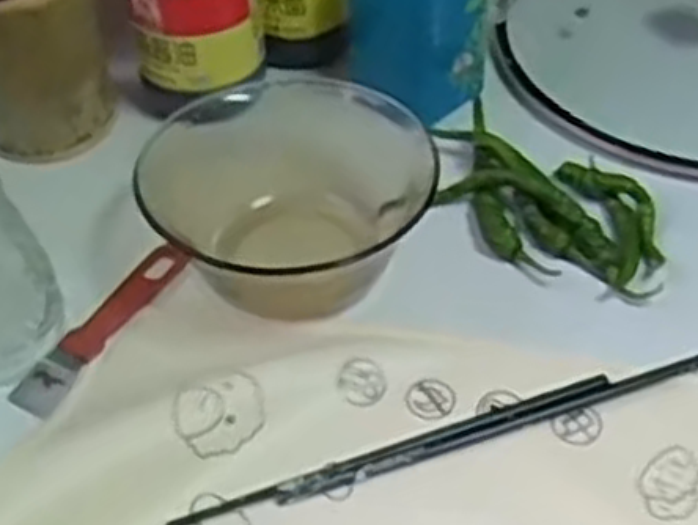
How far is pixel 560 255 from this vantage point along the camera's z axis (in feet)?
2.168

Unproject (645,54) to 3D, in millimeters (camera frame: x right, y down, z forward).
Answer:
(228, -161, 846)

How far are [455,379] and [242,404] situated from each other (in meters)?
0.115

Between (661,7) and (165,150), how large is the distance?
1.413 feet

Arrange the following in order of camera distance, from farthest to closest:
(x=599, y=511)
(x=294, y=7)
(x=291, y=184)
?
(x=294, y=7) → (x=291, y=184) → (x=599, y=511)

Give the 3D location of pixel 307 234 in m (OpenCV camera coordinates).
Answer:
(-0.025, -0.017, 0.669)

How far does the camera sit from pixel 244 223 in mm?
658

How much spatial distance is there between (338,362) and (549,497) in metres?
0.133

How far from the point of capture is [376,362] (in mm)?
598

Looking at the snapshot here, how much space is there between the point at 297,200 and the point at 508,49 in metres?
0.235

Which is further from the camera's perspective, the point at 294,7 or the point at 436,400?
the point at 294,7

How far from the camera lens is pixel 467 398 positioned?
59.0 cm

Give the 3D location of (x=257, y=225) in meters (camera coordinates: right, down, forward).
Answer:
(-0.054, -0.022, 0.661)

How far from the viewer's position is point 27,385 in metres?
0.600

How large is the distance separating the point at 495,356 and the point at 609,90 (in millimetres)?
337

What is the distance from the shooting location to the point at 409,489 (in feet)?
1.784

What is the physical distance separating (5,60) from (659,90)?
483 millimetres

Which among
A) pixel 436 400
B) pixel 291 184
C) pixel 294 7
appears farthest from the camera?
pixel 294 7

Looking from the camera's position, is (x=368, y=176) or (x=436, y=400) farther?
(x=368, y=176)

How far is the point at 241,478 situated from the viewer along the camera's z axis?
55.4cm

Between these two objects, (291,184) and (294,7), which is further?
(294,7)

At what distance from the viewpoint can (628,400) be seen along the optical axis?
582mm

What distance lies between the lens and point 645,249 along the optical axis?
25.93 inches
